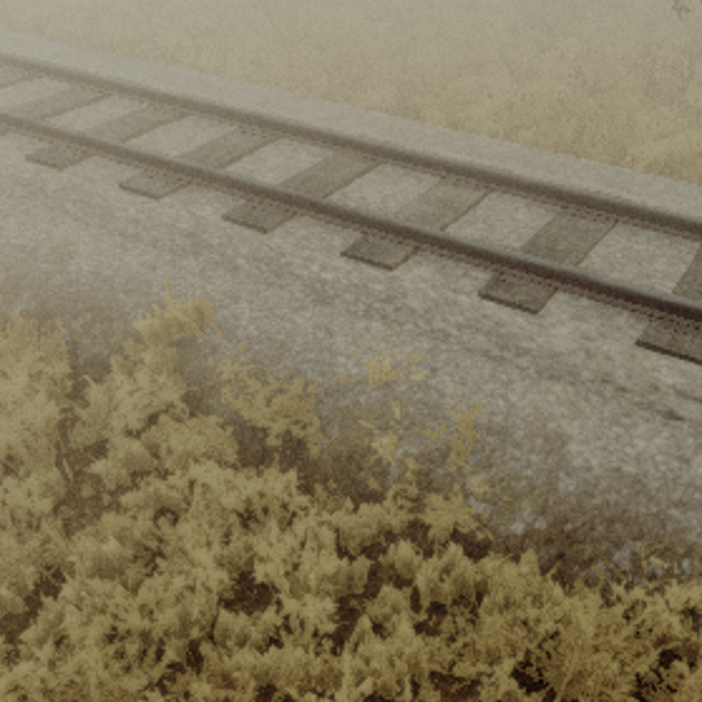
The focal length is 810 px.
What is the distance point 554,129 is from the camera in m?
10.3

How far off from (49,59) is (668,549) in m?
11.5

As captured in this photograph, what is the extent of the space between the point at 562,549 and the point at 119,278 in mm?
4718

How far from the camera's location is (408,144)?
32.1 ft

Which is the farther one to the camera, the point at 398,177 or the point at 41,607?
the point at 398,177

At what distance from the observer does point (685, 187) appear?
901cm

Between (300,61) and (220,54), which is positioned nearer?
(300,61)

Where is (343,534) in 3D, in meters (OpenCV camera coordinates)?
(-0.03, 1.27, 5.46)

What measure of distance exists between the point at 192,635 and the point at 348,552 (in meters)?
1.24

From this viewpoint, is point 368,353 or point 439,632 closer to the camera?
point 439,632

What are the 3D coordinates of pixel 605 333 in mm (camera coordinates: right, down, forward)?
(2070, -129, 6337)

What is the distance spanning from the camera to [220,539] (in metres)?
5.10

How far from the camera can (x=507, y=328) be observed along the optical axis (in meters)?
6.50

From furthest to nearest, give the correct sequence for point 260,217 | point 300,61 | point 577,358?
1. point 300,61
2. point 260,217
3. point 577,358

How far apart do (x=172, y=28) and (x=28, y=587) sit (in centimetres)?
1143

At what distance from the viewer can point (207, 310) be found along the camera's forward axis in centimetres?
679

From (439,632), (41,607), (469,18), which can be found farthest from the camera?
(469,18)

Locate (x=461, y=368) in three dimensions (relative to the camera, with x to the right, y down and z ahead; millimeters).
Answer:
(898, 156, 6285)

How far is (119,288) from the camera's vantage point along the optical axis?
754 cm

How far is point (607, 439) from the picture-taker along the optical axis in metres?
5.52

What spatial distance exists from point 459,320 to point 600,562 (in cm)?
243

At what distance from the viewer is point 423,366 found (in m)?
6.33

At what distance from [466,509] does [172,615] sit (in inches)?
75.9
